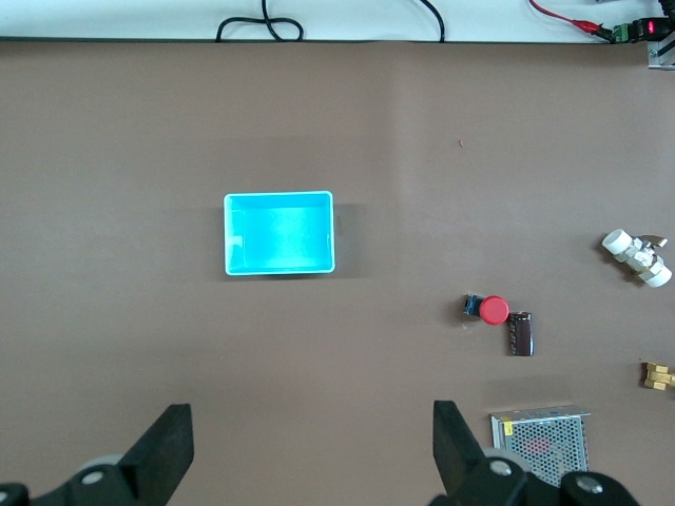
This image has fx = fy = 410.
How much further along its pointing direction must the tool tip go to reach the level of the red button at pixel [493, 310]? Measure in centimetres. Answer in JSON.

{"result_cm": 36.2}

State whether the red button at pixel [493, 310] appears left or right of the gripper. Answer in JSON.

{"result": "right"}

